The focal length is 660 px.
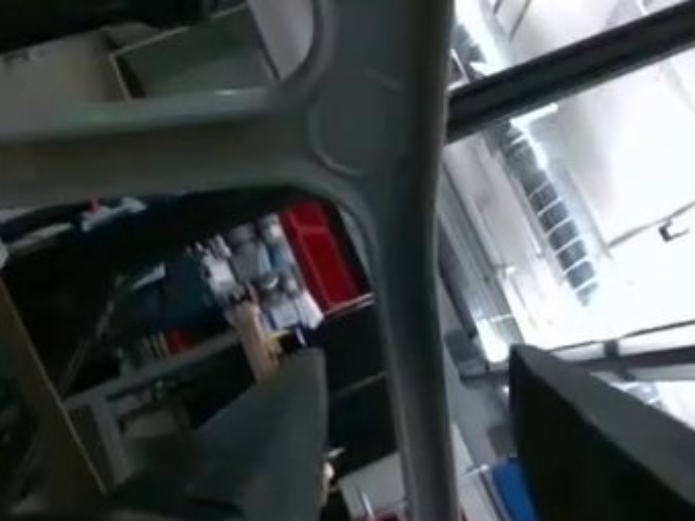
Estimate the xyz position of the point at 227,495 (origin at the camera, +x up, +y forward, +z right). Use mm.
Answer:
(-22, 61, -11)

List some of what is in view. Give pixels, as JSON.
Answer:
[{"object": "bar", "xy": [422, 295]}]

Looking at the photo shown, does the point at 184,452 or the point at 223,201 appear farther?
the point at 223,201

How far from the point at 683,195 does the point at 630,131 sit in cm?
47.2

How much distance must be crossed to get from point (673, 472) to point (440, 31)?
89mm

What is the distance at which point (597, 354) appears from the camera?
303.8 cm

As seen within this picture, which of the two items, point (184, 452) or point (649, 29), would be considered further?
point (649, 29)

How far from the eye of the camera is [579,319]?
13.339 feet

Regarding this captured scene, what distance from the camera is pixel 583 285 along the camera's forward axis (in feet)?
12.934

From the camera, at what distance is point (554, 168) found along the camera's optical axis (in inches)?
158.90

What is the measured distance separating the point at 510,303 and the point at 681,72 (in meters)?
2.006

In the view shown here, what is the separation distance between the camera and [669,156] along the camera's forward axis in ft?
10.943

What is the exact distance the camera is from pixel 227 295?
246.5 centimetres

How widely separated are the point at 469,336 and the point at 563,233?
43.32 inches

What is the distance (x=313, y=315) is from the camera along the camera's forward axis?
8.388 feet

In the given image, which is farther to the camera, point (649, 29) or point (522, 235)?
point (522, 235)

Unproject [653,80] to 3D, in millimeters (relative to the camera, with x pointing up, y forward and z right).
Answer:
(899, 3280, 1530)

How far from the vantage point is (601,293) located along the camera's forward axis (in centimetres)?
388.0
